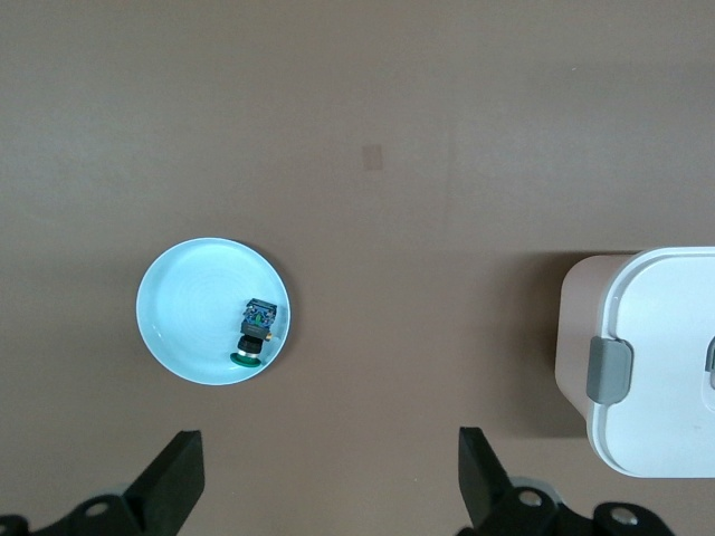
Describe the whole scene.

A plain brownish surface is seen from above, with a round light blue plate on the left holding a small dark object with blue and green parts. On the right, partly out of view, is a container with a white lid and grey latches. Two black gripper parts reach in from the bottom edge.

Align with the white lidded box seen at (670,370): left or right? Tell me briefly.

Right!

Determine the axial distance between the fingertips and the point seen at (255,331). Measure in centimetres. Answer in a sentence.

The point seen at (255,331) is 35.1 cm ahead.

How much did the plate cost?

The photo can't tell.

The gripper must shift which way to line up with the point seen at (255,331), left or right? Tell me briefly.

Going by the photo, left.

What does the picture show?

A light blue plate holding a small dark object sits on a brownish surface, with a white lidded container to the right and black gripper parts at the bottom edge.

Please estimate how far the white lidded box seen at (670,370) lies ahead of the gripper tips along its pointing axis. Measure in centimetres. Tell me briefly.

About 24.1 cm along the axis.

